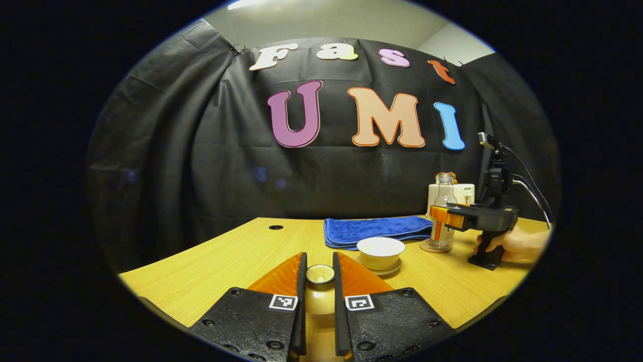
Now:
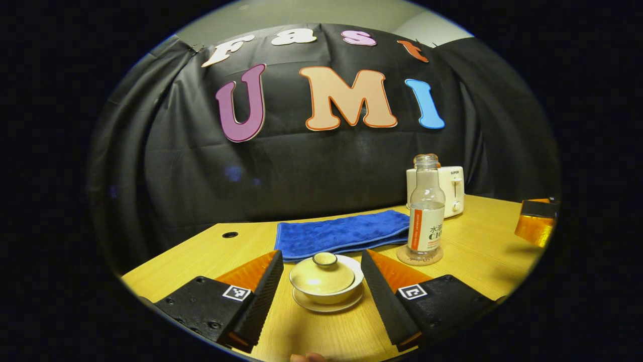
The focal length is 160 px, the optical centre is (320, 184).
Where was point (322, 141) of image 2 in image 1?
[364, 155]
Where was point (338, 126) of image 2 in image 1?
[378, 143]
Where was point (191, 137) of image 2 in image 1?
[241, 137]
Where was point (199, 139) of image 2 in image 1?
[249, 139]
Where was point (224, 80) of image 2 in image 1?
[275, 88]
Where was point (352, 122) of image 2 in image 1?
[389, 141]
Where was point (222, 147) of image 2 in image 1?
[272, 150]
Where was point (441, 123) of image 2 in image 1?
[461, 145]
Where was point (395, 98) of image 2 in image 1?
[424, 120]
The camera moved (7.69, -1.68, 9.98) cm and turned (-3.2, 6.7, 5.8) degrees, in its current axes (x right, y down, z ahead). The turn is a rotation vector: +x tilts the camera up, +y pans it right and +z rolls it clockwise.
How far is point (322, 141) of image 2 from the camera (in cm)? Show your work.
Same point in image 1: (364, 155)
Lens distortion: too large to triangulate
Estimated depth ≈ 51.2 cm
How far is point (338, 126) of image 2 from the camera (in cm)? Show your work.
Same point in image 1: (378, 143)
Lens distortion: too large to triangulate
Estimated depth ≈ 50.2 cm
